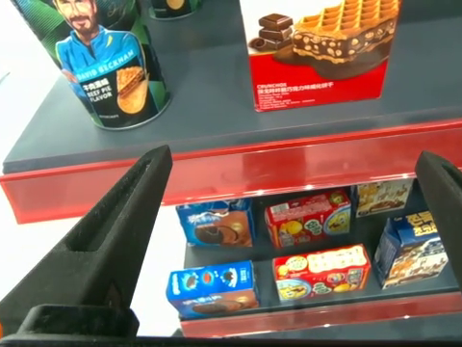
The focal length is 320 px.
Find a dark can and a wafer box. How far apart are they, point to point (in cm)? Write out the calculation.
Dark can: pixel (91, 34), depth ~ 18.9 cm
Wafer box: pixel (319, 40), depth ~ 19.5 cm
Difference across the image ~ 13.9 cm
Depth difference = 19.5 - 18.9 = 0.6 cm
Total distance = sqrt(difference across the image**2 + depth difference**2) = sqrt(13.9**2 + 0.6**2) = 13.9 cm
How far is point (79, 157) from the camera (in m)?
0.221
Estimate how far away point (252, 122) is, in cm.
22.9
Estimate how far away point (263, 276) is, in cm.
53.7
